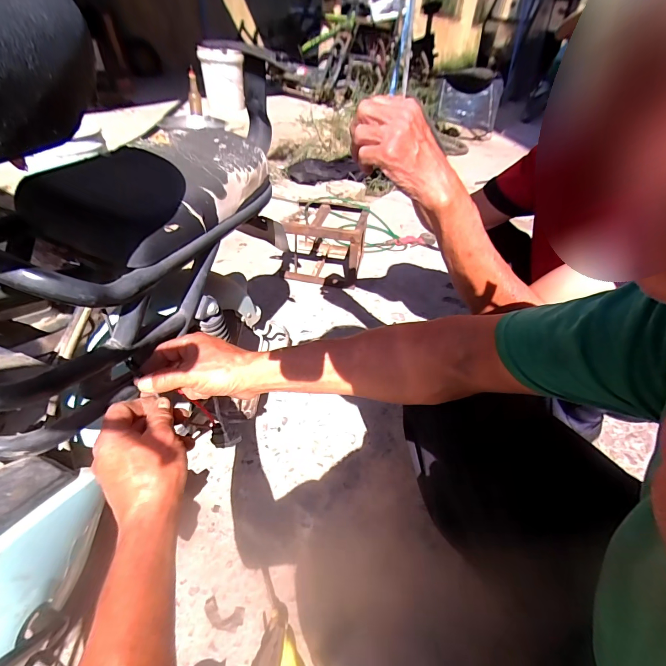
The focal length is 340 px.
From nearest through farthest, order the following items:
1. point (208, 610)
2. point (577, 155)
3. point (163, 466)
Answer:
point (163, 466) < point (577, 155) < point (208, 610)

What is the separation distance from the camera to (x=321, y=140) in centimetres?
255.5

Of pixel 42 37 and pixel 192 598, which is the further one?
pixel 192 598

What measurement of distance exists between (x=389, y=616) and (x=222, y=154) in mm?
731

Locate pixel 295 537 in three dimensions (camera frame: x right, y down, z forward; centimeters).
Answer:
(-6.7, 36.3, 60.5)

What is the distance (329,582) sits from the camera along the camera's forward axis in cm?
56.4

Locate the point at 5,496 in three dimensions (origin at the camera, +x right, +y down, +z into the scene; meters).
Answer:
(-0.321, 0.160, 0.334)

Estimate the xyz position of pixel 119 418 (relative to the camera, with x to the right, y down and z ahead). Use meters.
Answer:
(-0.206, 0.083, 0.330)

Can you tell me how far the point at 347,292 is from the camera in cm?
123.7

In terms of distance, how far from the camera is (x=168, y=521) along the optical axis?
284mm

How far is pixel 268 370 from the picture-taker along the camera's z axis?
379 millimetres

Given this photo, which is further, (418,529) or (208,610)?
(418,529)

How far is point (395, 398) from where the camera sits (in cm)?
38.2

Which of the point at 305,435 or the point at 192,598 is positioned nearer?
the point at 192,598

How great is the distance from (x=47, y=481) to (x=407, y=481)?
588 millimetres

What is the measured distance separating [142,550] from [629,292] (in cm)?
39.9

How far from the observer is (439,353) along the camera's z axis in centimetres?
35.3

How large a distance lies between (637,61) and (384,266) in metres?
1.062

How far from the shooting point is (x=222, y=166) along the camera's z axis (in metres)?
0.428

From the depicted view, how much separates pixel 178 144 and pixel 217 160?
68 mm

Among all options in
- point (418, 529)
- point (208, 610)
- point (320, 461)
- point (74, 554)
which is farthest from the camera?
point (320, 461)

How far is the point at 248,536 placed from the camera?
0.601 meters

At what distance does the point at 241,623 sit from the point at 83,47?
69.0cm
